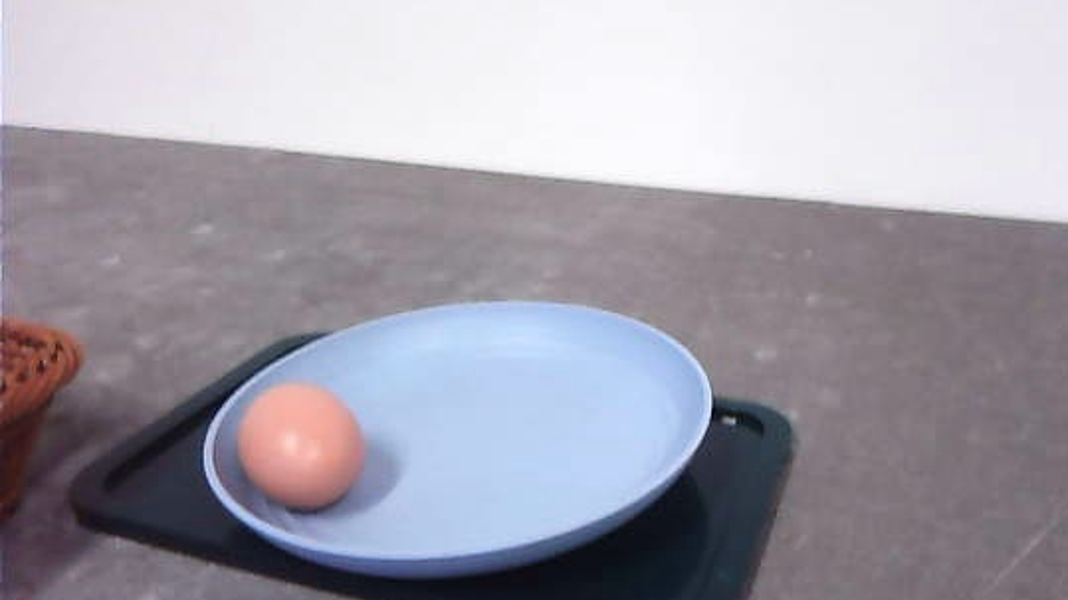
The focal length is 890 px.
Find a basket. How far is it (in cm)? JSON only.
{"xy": [42, 355], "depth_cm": 32.9}
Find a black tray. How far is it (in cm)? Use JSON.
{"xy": [684, 557], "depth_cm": 32.8}
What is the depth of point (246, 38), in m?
0.754
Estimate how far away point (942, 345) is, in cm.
49.0
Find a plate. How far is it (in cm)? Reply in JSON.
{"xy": [526, 424], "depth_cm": 39.3}
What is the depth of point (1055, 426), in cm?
41.9
